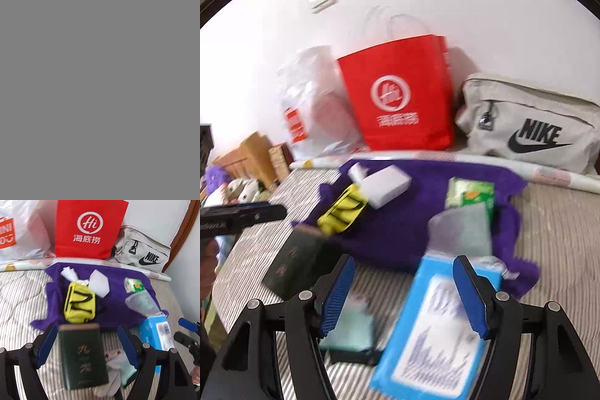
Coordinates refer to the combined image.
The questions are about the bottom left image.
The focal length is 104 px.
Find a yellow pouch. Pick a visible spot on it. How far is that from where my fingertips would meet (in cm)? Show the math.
Where the fingertips would meet: pixel (87, 325), depth ≈ 13.1 cm
Yellow pouch: pixel (80, 305), depth ≈ 24.8 cm
Forward = object depth - fingertip depth = 24.8 - 13.1 = 11.7 cm
Right of the fingertips ≈ -1.7 cm
Down from the fingertips ≈ -1.6 cm
Distance = sqrt(forward^2 + right^2 + down^2) = sqrt(11.7^2 + (-1.7)^2 + (-1.6)^2) = 11.9 cm
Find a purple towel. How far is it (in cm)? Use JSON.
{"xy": [116, 309], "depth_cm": 29.4}
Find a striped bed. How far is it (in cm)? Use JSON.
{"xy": [10, 309], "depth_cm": 22.9}
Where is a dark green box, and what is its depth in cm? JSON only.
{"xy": [83, 356], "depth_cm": 15.4}
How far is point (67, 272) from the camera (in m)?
0.29
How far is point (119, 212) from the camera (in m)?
0.25
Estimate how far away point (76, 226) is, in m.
0.29
